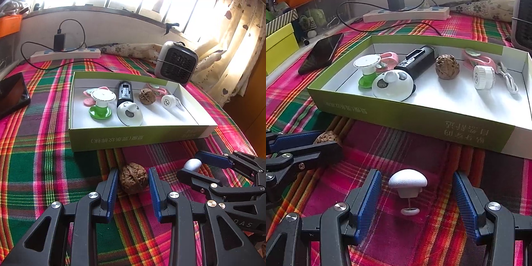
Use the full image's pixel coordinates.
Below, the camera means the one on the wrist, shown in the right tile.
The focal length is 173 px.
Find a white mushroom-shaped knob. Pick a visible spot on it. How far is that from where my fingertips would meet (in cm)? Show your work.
Where the fingertips would meet: pixel (416, 177), depth: about 12.9 cm
White mushroom-shaped knob: pixel (407, 185), depth: about 10.4 cm
Ahead = object depth - fingertip depth = 10.4 - 12.9 = -2.5 cm
Right of the fingertips: about -0.6 cm
Down from the fingertips: about -0.2 cm
Distance = sqrt(ahead^2 + right^2 + down^2) = sqrt((-2.5)^2 + (-0.6)^2 + (-0.2)^2) = 2.6 cm
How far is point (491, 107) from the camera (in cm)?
16.6
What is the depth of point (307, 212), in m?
0.113
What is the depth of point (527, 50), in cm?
23.2
